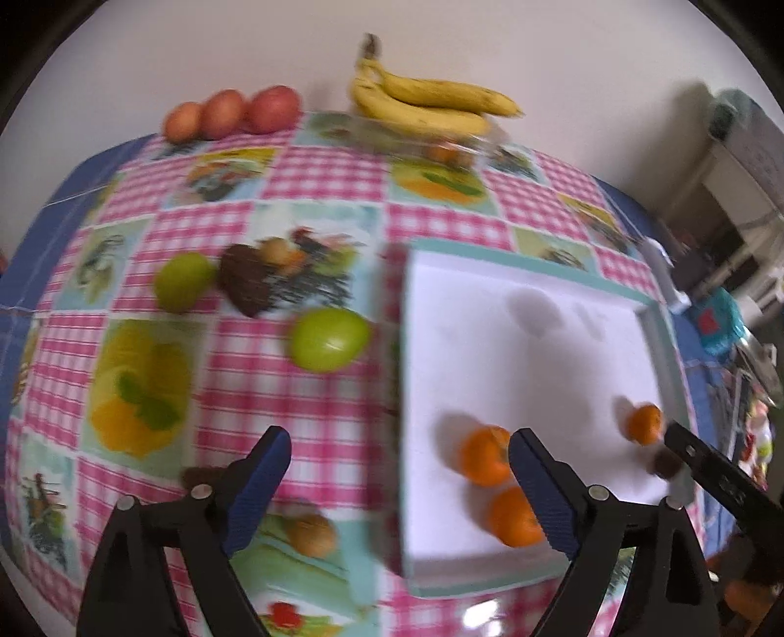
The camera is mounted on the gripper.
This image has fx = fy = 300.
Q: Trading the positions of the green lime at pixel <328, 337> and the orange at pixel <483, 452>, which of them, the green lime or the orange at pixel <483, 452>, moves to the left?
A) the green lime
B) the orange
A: B
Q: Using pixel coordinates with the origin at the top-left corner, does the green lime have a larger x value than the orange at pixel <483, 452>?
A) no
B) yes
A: A
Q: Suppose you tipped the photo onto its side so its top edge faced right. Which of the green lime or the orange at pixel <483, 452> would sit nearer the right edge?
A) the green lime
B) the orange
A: A
